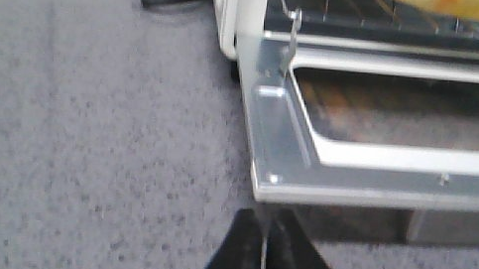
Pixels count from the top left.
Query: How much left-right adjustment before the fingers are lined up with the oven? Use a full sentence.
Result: Laterally, the oven lies away from the gripper tips by 119 mm right.
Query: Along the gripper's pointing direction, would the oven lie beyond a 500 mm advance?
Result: Nope
